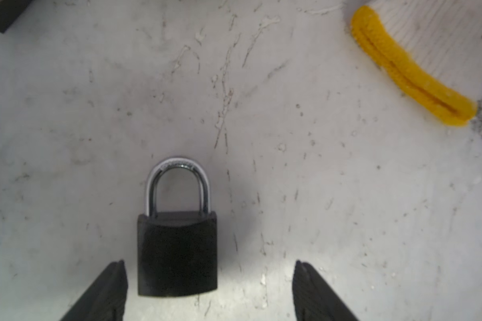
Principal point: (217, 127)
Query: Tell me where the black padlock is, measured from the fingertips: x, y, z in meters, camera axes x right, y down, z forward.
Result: (-0.014, -0.011, 0.010)
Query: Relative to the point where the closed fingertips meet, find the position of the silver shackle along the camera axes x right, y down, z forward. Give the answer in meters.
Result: (-0.013, -0.037, 0.015)
